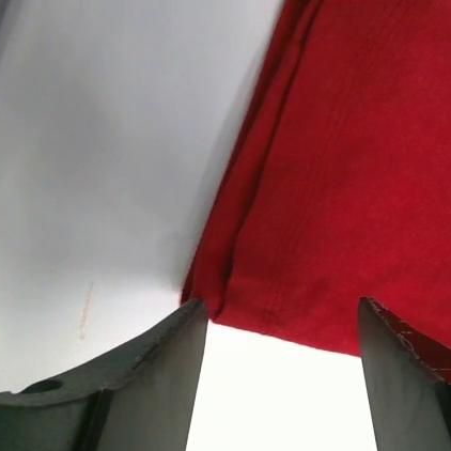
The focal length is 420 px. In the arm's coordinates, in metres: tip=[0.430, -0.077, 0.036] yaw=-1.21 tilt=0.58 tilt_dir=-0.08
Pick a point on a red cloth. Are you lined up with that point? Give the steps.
Red cloth: pixel (426, 165)
Where the gripper would land: (267, 287)
Error right in the picture ≈ 0.068 m
Error up in the picture ≈ 0.045 m
Picture right, in the arm's axes = (cos(yaw), sin(yaw)) = (cos(-1.21), sin(-1.21)) = (0.353, -0.936)
Picture up, in the arm's axes = (-sin(yaw), cos(yaw)) = (0.936, 0.353)
Move = error right × picture right + error up × picture up = 0.068 × (0.353, -0.936) + 0.045 × (0.936, 0.353) = (0.066, -0.048) m
New position = tip + move = (0.430, -0.077) + (0.066, -0.048) = (0.496, -0.125) m
Distance to move = √(0.066² + (-0.048)²) = 0.082 m
Lined up (within 0.02 m)? 0.082 ≥ 0.02, so no
